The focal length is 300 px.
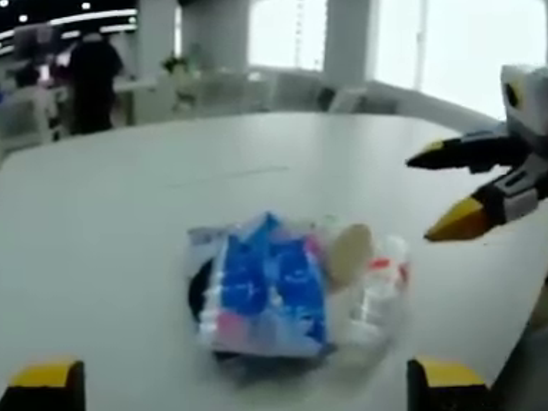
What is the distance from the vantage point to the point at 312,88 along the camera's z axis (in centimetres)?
274.9

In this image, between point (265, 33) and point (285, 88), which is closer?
point (285, 88)

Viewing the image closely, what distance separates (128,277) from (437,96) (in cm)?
278.5

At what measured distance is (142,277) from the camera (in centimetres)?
32.2

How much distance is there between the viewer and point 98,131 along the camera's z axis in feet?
7.798

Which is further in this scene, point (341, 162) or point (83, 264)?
point (341, 162)

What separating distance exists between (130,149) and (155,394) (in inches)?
28.37

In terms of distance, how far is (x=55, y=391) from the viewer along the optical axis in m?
0.060

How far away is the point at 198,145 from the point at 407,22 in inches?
103.88

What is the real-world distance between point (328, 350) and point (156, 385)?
0.158 meters

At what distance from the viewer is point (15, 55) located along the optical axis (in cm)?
193.7

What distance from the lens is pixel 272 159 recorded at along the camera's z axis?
736 millimetres

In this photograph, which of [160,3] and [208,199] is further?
[160,3]

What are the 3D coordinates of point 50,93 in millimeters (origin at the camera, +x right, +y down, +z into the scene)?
(-1820, -1002, 1916)

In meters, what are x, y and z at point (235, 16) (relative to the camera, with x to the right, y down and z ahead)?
(-0.568, -3.251, 4.451)

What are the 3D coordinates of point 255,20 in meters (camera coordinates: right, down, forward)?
(-0.216, -2.886, 4.105)

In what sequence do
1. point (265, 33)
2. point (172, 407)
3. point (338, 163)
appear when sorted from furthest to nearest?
1. point (265, 33)
2. point (338, 163)
3. point (172, 407)

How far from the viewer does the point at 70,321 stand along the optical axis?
24.4cm

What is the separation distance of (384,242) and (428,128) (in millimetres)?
1631

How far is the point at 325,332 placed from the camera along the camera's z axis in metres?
0.230

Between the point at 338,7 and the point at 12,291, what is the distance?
11.891ft

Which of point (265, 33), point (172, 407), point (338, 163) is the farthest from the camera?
point (265, 33)

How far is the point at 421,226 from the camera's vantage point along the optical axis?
19.44 inches
